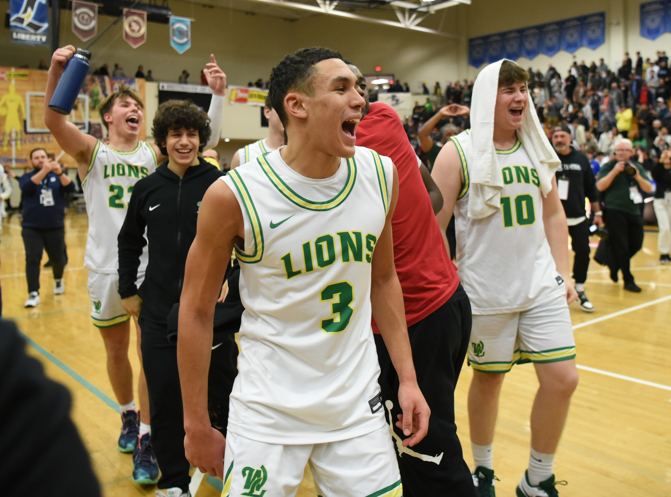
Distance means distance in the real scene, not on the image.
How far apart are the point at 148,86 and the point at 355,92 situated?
24.3 m

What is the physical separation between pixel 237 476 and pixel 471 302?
64.0 inches

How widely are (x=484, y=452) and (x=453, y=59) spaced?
87.6ft

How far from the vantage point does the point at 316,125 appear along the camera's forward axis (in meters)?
1.73

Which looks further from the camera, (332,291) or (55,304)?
(55,304)

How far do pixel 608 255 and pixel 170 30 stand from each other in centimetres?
1065

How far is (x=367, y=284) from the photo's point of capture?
6.00 feet

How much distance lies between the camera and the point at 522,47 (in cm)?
2428

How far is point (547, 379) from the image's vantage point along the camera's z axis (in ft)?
9.05

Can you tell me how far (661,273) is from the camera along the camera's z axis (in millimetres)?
8898

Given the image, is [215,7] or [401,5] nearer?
[401,5]

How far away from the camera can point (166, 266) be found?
2.87m

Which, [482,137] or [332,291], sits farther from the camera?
[482,137]

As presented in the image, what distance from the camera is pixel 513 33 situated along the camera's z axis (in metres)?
24.5

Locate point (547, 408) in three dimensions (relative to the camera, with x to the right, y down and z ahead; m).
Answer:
(0.97, 0.73, 2.75)

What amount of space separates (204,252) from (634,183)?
8.56 m

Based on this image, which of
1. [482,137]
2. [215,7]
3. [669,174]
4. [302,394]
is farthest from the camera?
[215,7]

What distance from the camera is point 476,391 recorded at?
9.72 feet

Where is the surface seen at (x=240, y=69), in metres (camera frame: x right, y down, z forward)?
(-4.72, -8.91, 29.91)

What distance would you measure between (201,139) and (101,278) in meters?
1.19

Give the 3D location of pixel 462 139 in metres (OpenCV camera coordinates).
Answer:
(0.61, -0.52, 2.89)

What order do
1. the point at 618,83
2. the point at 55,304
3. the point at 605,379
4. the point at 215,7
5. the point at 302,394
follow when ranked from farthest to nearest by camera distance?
the point at 215,7
the point at 618,83
the point at 55,304
the point at 605,379
the point at 302,394

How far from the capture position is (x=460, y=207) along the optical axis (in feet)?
9.69
